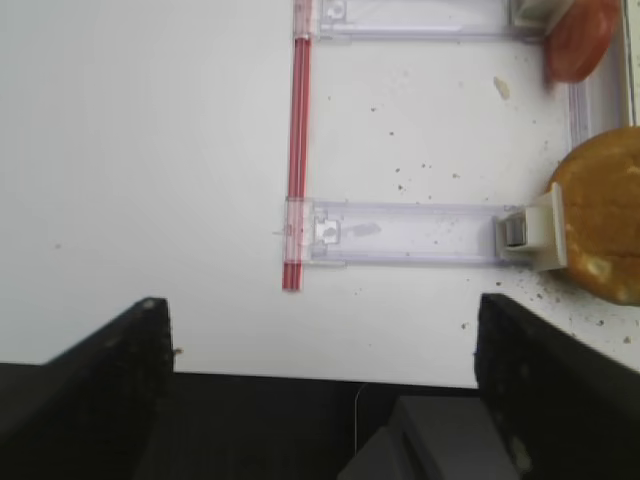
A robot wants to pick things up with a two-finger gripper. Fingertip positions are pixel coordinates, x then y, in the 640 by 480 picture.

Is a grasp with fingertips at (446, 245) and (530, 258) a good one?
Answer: No

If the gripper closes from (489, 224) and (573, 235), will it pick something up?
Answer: Yes

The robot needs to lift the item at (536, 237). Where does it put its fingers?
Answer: [[491, 229], [571, 231]]

